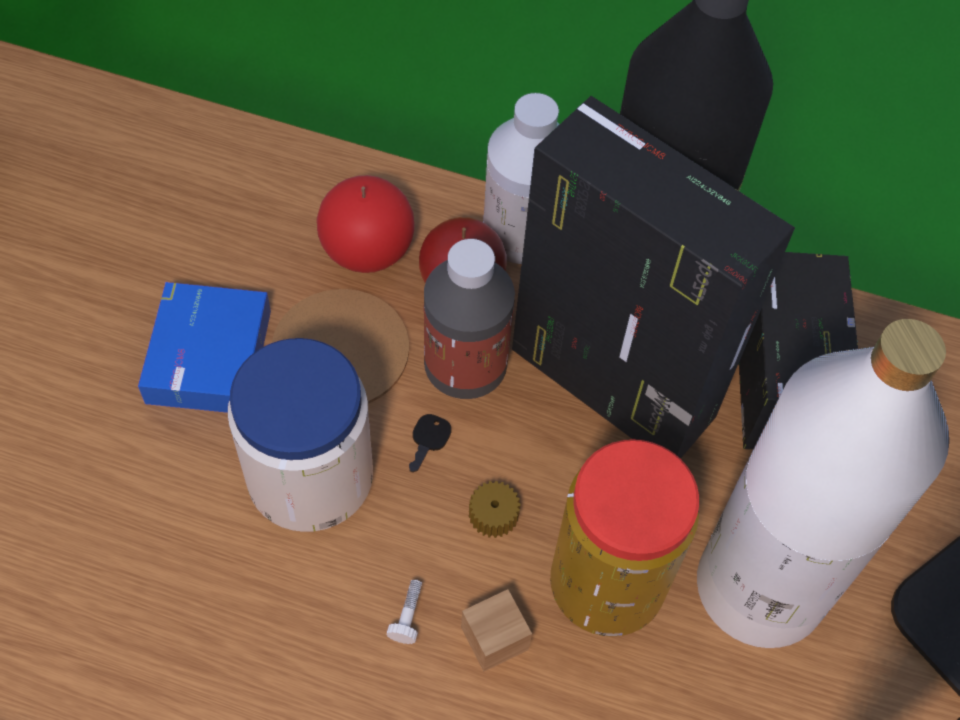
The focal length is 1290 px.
How far off is the cube at pixel (495, 630) from whoever took this picture?
A: 438 mm
B: 807 mm
B: 807 mm

Distance from camera: which is greater, the point at (232, 106) or the bottle at pixel (467, 322)?
A: the bottle at pixel (467, 322)
B: the point at (232, 106)
B: the point at (232, 106)

The gear at pixel (494, 509) is how far from the camera?
A: 1766 mm
B: 865 mm
C: 207 mm
D: 424 mm
B: 865 mm

whats closer to the camera the key at pixel (429, 437) or the point at (802, 556)
A: the point at (802, 556)
B: the key at pixel (429, 437)
A: the point at (802, 556)

Depth of the point at (818, 339) from the viewer?
A: 3009 mm
B: 1622 mm
C: 874 mm
D: 471 mm
C: 874 mm

Could you tell me how far apart the cube at pixel (495, 630) and the key at pixel (429, 437) really are?
A: 96 mm
B: 59 mm
C: 36 mm
D: 159 mm
D: 159 mm

